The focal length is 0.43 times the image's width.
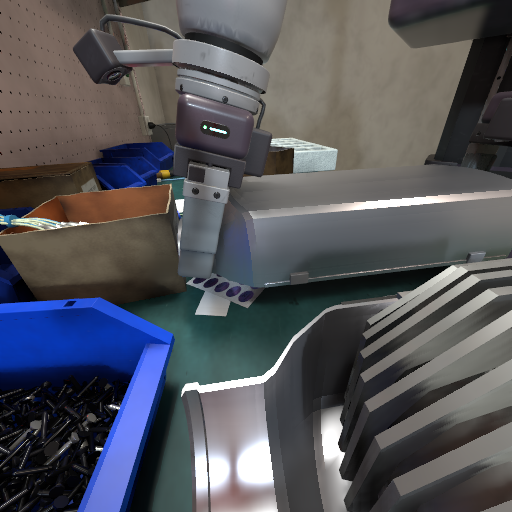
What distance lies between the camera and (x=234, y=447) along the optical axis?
86mm

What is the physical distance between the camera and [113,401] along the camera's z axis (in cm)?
14.9

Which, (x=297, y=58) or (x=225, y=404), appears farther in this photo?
(x=297, y=58)

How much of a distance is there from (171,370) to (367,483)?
0.499 ft

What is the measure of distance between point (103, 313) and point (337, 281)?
22.1 cm

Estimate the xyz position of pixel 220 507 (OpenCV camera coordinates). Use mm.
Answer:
(-12, 84, 79)

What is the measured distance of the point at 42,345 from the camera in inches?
5.74

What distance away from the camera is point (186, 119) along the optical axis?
0.147 metres

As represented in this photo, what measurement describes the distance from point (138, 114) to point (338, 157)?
1.962m

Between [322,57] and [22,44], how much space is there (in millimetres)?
2234

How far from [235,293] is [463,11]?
0.459 m

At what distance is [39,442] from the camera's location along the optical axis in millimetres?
131

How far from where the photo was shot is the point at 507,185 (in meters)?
0.210

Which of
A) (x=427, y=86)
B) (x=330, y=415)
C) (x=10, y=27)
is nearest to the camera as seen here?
(x=330, y=415)

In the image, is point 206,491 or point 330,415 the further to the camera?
point 330,415

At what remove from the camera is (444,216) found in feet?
0.649

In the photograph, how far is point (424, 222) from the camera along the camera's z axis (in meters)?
0.197

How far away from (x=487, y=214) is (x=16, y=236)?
392 millimetres

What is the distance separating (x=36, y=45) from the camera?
515 millimetres

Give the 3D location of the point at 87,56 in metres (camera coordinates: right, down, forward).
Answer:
(-0.117, -0.139, 0.164)

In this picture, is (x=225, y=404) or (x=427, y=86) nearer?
(x=225, y=404)

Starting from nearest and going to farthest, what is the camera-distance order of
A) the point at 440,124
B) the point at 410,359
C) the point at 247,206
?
the point at 410,359 → the point at 247,206 → the point at 440,124

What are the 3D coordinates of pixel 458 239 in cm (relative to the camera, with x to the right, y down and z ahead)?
(17.9, -1.5, 20.9)
